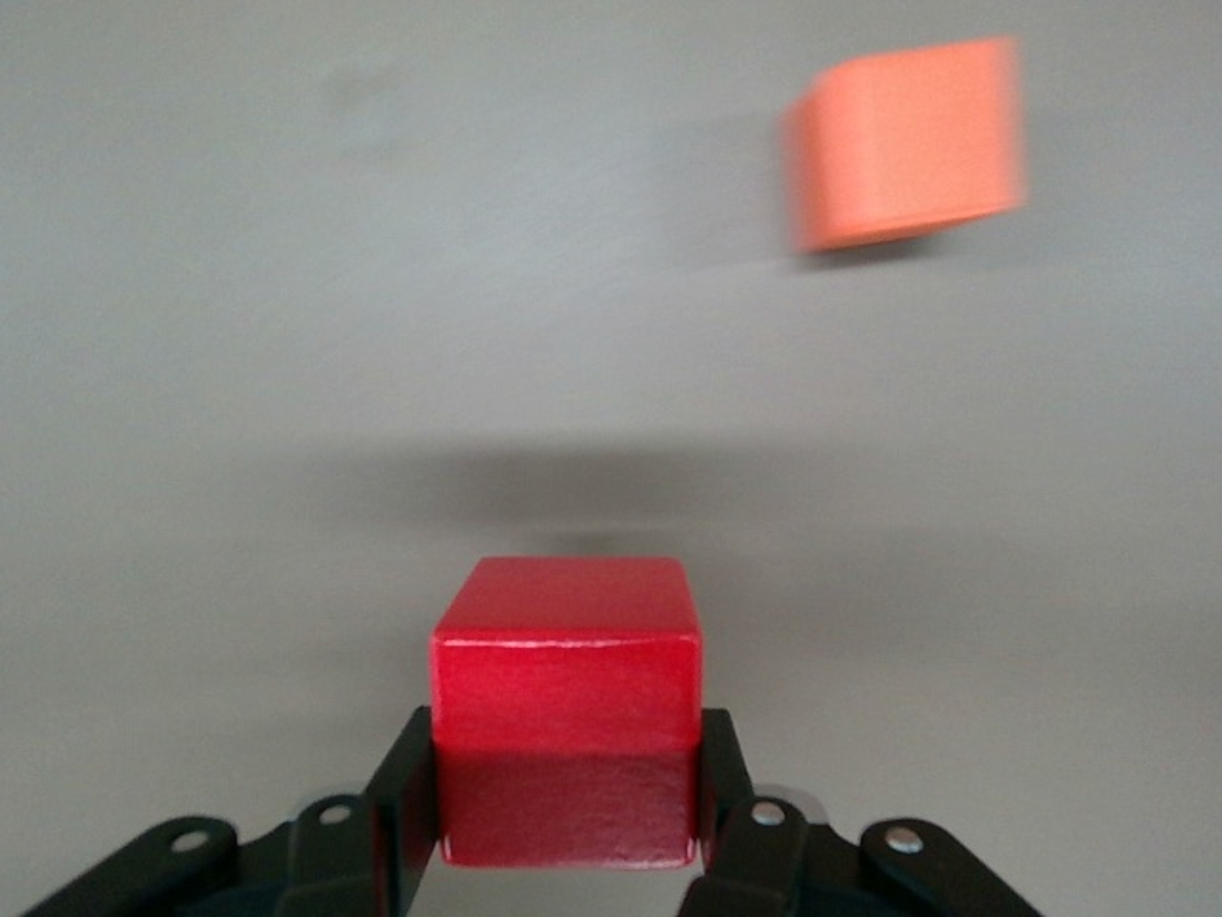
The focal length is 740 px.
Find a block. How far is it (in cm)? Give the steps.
Position in the image: (902, 138)
Edge pixels: (892, 51), (917, 235)
Size in pixels = √((917 - 892)² + (235 - 51)²) = 186 px
Physical size ≈ 5.0 cm
Depth = focal length · physical size / size in pixels = 740 · 5.0 / 186 = 19.9 cm
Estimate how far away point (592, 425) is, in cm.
27.1
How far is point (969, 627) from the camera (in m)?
0.29
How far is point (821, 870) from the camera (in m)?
0.11
